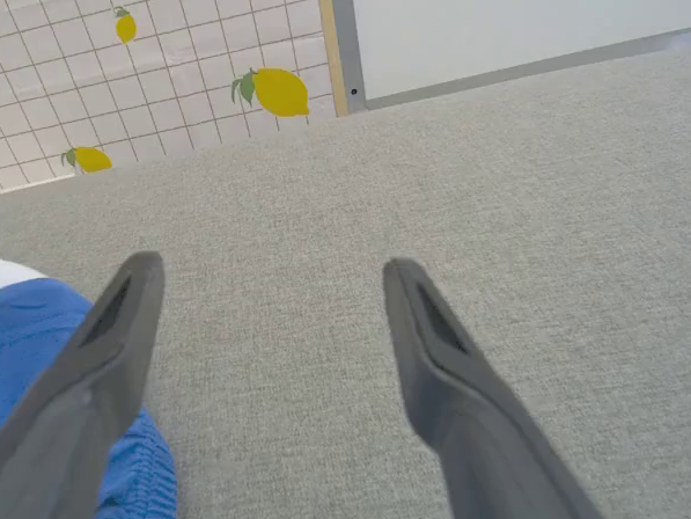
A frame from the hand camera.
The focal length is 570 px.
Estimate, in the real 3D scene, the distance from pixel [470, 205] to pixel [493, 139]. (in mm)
75 mm
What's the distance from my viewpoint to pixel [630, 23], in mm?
1112 mm
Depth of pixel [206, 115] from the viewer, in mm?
882 mm
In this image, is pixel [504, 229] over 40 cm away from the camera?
no
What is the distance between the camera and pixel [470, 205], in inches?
11.4 in
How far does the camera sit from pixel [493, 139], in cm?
34.6 cm
